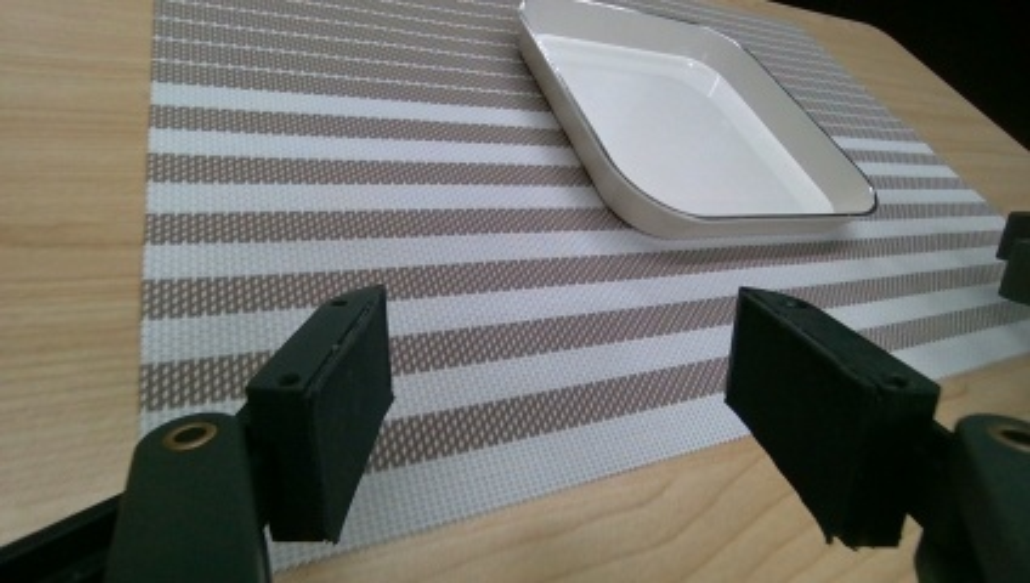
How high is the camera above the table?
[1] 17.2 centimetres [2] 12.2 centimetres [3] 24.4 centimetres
2
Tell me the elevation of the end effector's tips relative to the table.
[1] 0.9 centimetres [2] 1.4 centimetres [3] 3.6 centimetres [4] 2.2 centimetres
3
